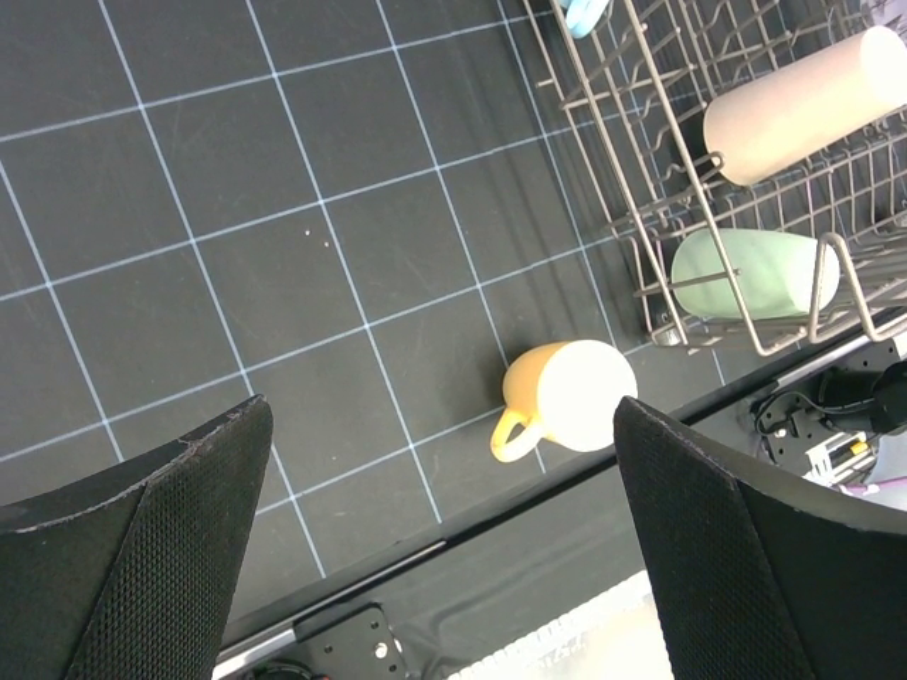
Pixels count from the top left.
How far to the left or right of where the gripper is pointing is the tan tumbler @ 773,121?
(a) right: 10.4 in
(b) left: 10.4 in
a
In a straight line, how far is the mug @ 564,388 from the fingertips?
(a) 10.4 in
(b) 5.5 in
a
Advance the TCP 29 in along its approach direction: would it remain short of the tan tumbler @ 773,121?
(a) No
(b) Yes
a
